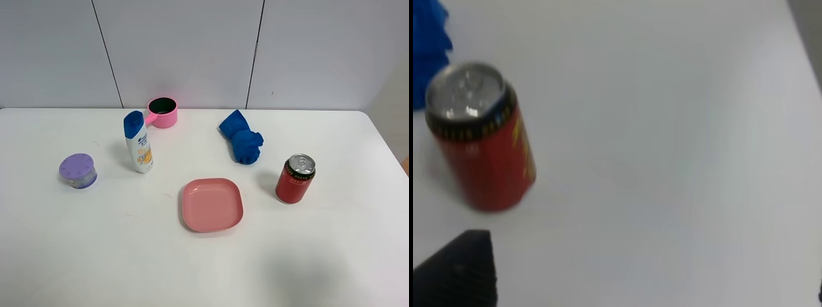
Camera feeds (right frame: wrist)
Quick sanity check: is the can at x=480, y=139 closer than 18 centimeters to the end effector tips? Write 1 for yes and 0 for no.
0
